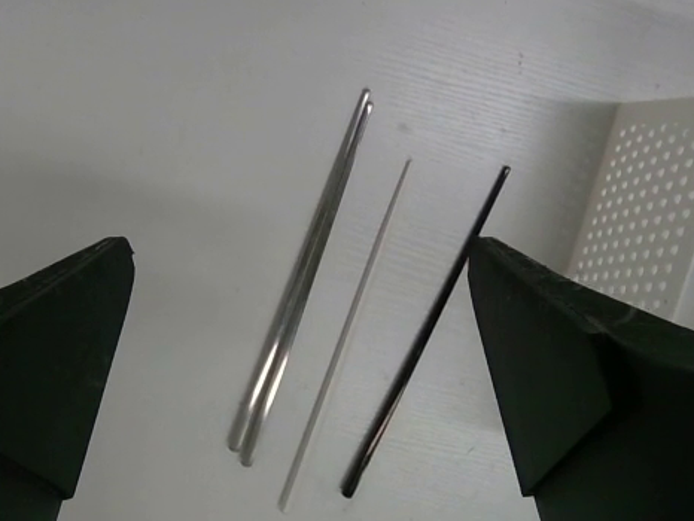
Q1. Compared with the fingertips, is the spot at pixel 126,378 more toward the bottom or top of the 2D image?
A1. bottom

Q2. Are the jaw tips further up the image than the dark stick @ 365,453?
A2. yes

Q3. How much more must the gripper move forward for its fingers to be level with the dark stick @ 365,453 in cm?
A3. 2 cm

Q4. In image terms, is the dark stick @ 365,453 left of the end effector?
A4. no

